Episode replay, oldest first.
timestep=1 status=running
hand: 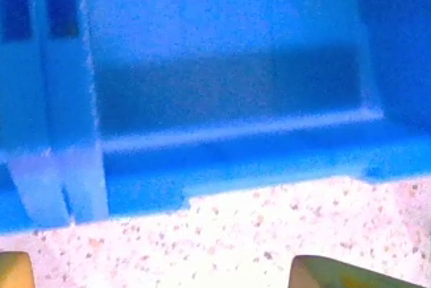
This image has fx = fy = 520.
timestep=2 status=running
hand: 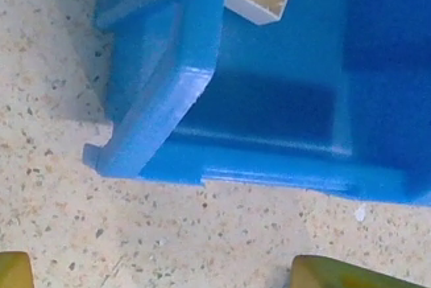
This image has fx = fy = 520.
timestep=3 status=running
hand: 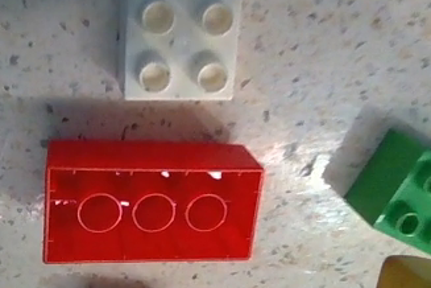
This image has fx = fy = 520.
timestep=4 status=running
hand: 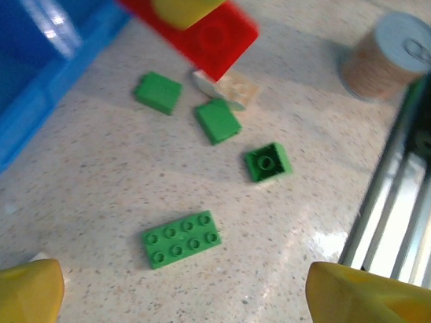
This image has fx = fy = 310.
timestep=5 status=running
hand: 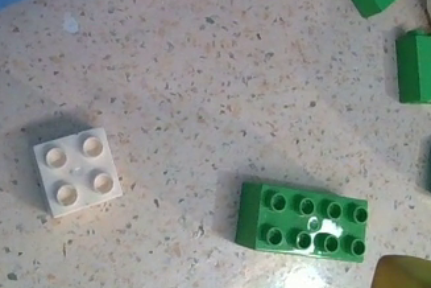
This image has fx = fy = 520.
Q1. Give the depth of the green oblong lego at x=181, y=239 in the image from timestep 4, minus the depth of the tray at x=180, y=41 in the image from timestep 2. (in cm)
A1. 13.3 cm

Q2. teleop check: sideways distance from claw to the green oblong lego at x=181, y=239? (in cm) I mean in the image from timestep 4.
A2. 0.2 cm to the left

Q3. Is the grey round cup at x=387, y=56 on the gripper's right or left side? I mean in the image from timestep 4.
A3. right

